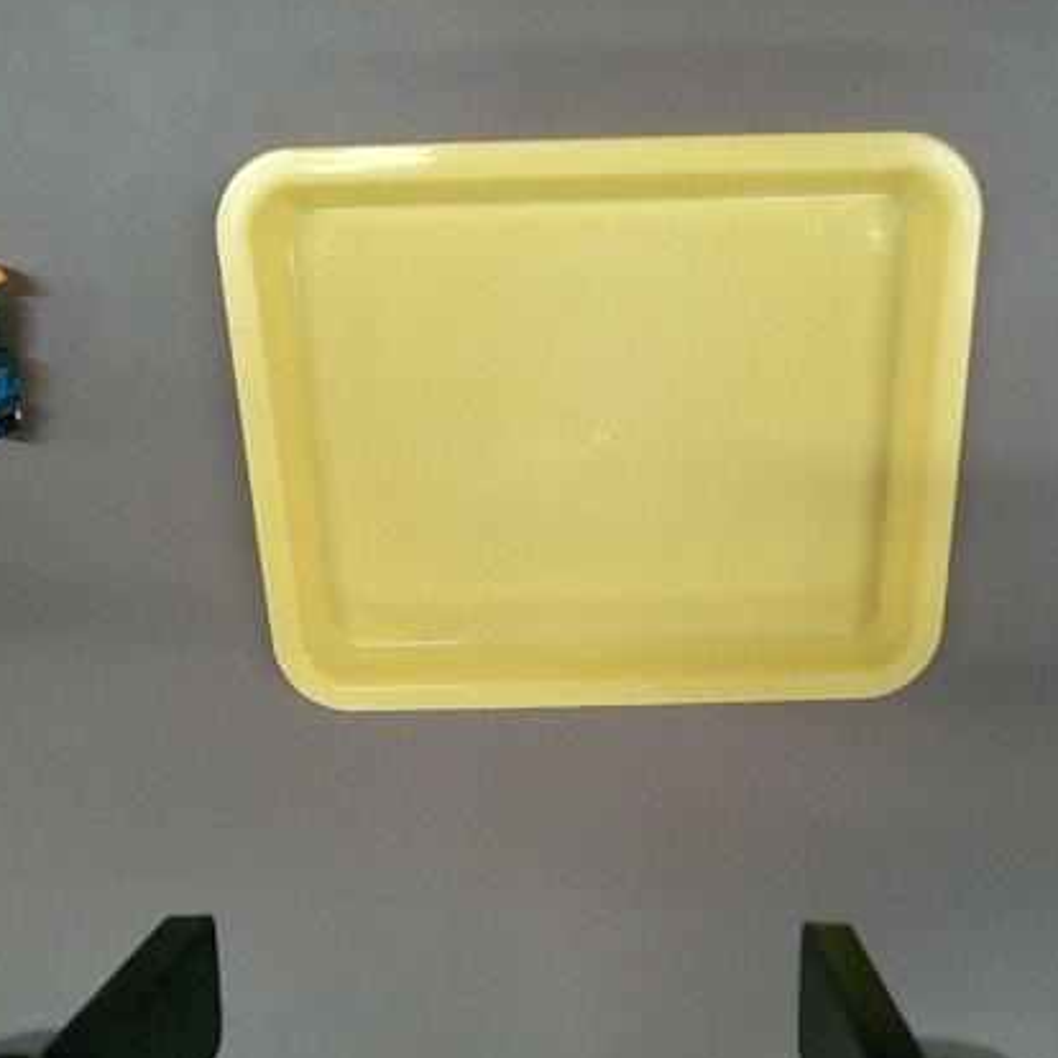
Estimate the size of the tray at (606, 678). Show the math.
Real size: about 33.5 cm
Edge pixels: (241, 432), (964, 412)
Size in the image = sqrt((964 - 241)^2 + (432 - 412)^2) = 723 px
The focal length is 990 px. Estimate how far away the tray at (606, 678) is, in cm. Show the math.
Distance from the camera = focal length * real size / size in the image = 990 * 33.5 / 723 = 45.9 cm
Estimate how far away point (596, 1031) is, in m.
0.608
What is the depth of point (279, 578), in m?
0.481
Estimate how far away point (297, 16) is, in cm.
42.5
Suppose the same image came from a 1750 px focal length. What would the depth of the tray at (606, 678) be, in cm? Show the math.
Distance from the camera = focal length * real size / size in the image = 1750 * 33.5 / 723 = 81.1 cm
